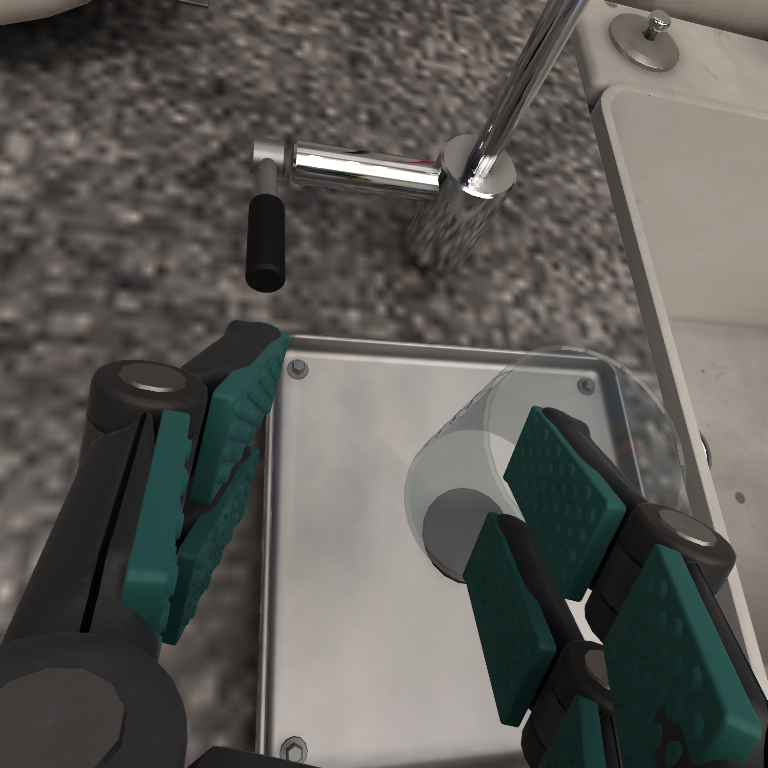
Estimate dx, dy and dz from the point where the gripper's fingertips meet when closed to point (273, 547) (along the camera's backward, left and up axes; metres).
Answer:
(-0.094, 0.042, -0.038)

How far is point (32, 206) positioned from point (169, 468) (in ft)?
0.82

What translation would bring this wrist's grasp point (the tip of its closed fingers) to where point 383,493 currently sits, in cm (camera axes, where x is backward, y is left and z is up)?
(-11.4, 0.0, -2.2)

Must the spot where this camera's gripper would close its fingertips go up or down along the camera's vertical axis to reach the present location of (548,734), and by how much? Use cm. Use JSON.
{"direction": "down", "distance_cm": 3.7}

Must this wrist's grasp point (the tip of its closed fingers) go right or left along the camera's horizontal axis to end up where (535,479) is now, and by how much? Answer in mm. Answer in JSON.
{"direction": "right", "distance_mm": 33}

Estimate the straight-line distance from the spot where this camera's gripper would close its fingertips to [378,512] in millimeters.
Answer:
114

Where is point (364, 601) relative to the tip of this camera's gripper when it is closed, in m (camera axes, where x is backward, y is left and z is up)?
(-0.096, 0.007, -0.060)

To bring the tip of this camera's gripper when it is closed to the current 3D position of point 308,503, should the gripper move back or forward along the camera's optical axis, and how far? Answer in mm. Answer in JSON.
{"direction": "forward", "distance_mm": 105}

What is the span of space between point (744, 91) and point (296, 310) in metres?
0.50

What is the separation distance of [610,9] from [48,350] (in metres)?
0.54

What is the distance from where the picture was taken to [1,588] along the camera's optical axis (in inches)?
7.77

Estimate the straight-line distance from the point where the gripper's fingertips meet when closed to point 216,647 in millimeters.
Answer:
122

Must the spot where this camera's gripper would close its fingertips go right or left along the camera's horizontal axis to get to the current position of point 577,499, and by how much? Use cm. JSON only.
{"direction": "right", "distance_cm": 3.5}

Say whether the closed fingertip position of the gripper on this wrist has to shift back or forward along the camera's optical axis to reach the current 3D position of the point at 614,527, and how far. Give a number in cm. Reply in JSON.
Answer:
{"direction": "back", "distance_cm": 3.1}

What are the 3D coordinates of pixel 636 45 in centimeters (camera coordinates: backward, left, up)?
(-48.8, -21.4, 28.7)

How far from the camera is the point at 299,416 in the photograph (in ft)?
0.81

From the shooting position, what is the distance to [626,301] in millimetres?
324

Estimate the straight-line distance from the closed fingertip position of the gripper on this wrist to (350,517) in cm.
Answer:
11.2

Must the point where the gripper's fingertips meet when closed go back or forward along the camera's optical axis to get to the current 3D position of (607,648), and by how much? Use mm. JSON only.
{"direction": "back", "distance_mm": 40}

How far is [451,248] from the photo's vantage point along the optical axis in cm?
27.7
